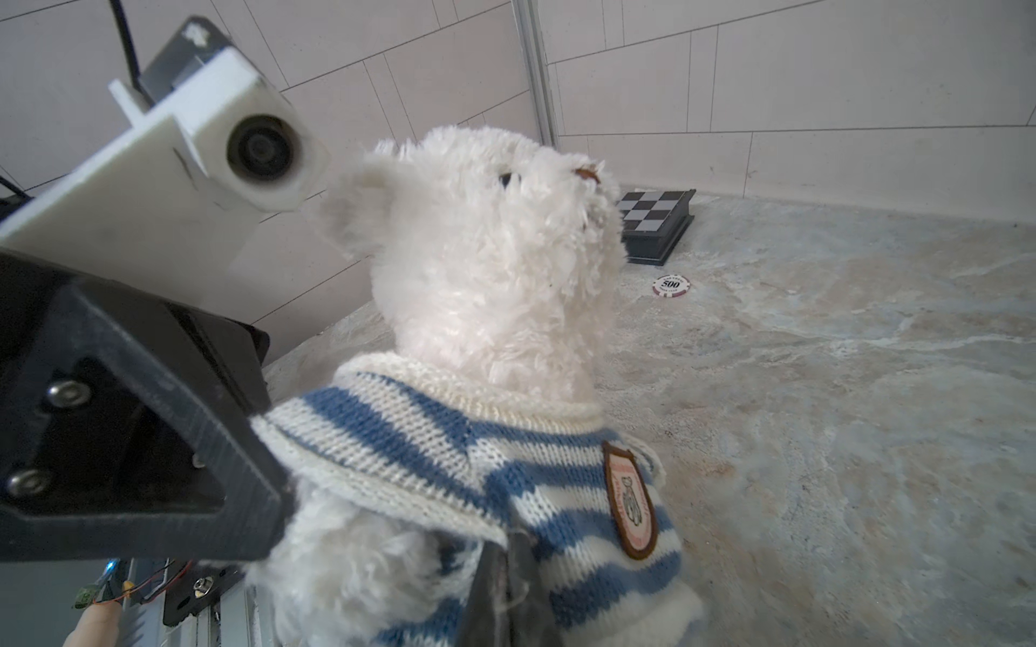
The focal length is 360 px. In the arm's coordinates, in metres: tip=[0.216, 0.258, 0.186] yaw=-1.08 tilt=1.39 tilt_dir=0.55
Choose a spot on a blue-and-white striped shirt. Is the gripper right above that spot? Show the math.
Blue-and-white striped shirt: at (448, 442)
Going straight down, the gripper lands at: (495, 556)
Error right in the image ≈ -0.003 m
Error up in the image ≈ 0.012 m
Image right, in the arm's axes = (cos(yaw), sin(yaw)) = (cos(-1.08), sin(-1.08)) = (0.471, -0.882)
Image up, in the arm's axes = (-sin(yaw), cos(yaw)) = (0.882, 0.471)
Move = error right × image right + error up × image up = -0.003 × (0.471, -0.882) + 0.012 × (0.882, 0.471) = (0.009, 0.008) m
Goal = tip + move = (0.216, 0.258) + (0.009, 0.008) = (0.225, 0.266) m
Distance to move = √(0.009² + 0.008²) = 0.012 m
Lined up (within 0.02 m)? 0.012 < 0.02, so yes
